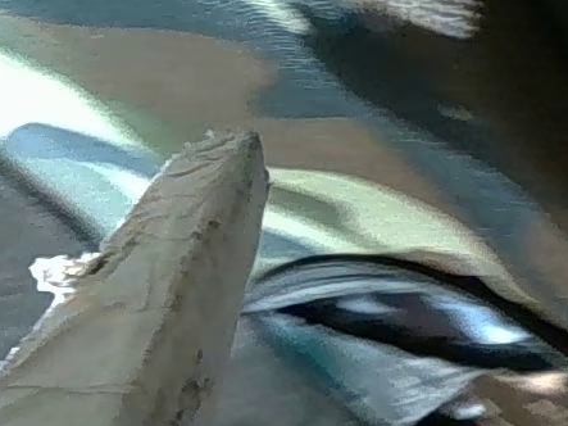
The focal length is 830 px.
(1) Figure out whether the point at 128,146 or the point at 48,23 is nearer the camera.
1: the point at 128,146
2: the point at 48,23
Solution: 2
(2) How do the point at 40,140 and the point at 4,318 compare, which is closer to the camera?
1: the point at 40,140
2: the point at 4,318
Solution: 1
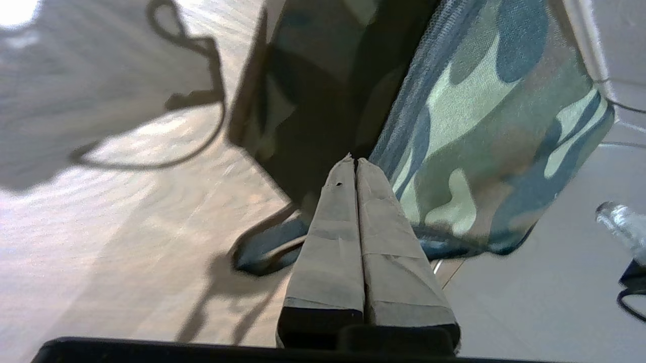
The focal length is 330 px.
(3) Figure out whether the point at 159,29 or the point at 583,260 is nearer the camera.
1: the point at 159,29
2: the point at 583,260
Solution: 1
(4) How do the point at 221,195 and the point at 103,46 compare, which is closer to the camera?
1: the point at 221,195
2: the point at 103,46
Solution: 2
